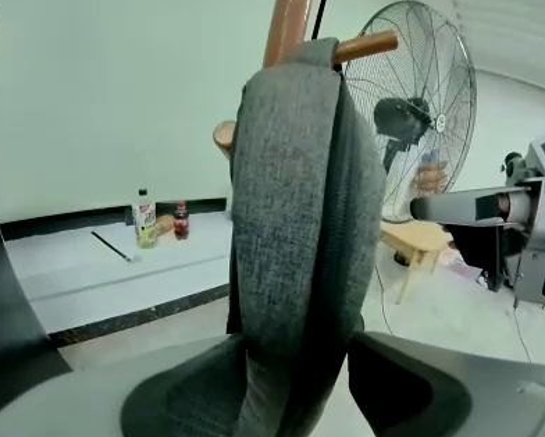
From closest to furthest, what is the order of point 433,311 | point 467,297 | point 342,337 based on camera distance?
1. point 342,337
2. point 433,311
3. point 467,297

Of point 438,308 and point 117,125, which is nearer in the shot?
point 117,125

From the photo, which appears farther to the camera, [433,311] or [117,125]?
[433,311]

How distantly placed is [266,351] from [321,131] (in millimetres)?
96

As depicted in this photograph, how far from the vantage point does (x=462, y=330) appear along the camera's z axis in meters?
0.99

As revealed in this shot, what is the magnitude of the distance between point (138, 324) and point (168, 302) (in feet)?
0.61

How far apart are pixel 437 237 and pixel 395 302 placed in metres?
0.58

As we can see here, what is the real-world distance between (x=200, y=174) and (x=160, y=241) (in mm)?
360

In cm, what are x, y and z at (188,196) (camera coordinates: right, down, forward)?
(-40.7, -10.7, 99.3)

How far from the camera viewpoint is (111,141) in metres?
0.70

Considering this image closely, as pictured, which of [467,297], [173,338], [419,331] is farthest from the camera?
[467,297]

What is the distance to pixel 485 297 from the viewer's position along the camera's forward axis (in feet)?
4.45

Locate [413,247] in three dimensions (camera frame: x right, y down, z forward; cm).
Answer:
(88.5, 17.0, 114.2)

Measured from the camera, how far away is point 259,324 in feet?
0.28

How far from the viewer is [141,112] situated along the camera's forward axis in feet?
2.38

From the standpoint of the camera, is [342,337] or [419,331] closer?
[342,337]

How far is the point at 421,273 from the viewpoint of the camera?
1.59 m

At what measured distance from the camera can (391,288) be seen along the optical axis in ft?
4.46

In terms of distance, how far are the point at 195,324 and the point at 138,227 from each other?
20.88 inches

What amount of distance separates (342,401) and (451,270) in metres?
1.96

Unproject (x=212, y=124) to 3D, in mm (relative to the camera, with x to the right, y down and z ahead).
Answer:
(-279, -430, 920)

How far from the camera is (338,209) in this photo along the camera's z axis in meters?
0.07

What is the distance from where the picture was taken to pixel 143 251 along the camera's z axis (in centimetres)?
77.4
